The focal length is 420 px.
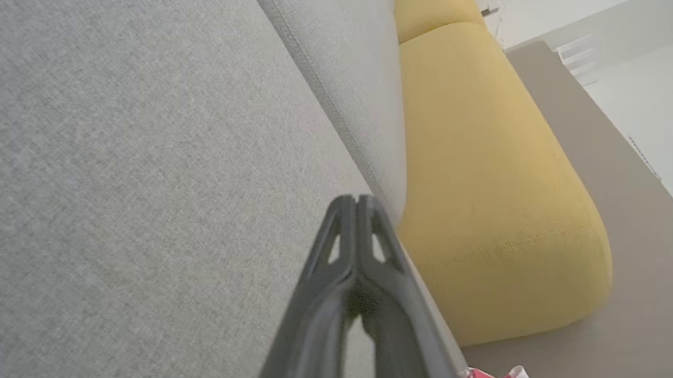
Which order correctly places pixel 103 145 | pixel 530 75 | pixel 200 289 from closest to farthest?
pixel 103 145 < pixel 200 289 < pixel 530 75

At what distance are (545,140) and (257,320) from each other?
865 millimetres

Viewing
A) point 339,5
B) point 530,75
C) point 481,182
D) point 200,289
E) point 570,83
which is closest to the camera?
point 200,289

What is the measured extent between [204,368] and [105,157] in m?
0.103

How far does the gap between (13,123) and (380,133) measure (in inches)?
24.49

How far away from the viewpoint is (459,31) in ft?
4.801

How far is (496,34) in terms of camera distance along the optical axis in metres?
2.001

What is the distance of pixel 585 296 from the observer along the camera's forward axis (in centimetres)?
79.1

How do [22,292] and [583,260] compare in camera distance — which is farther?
[583,260]

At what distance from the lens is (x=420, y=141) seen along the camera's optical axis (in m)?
1.058

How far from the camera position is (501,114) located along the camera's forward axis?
0.998 m

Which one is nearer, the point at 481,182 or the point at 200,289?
the point at 200,289

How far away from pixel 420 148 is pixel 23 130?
0.942 metres

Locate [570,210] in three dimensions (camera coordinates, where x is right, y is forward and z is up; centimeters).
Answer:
(41.9, 73.8, -3.9)

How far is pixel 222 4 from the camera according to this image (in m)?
0.315

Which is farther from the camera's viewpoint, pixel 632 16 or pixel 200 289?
pixel 632 16

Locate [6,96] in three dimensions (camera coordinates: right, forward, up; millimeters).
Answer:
(-117, 149, 33)

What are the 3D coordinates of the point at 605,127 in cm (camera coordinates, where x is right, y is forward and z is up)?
(82.6, 124.5, 18.8)

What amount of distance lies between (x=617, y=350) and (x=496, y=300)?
0.263m

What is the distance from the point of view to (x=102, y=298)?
0.162 metres

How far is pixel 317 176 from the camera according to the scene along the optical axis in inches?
14.18

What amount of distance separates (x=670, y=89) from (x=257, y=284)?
196.2 centimetres

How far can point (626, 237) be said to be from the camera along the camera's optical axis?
0.963 m
